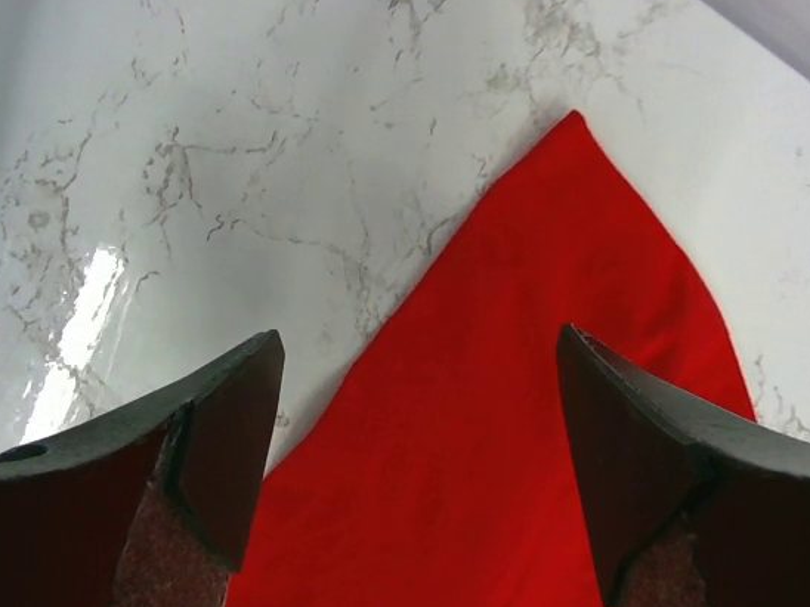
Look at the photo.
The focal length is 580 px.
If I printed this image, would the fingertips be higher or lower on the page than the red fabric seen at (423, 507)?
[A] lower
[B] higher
B
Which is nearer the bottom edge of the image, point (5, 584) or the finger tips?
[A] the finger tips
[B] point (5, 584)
B
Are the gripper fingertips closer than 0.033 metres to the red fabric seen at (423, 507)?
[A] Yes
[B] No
B
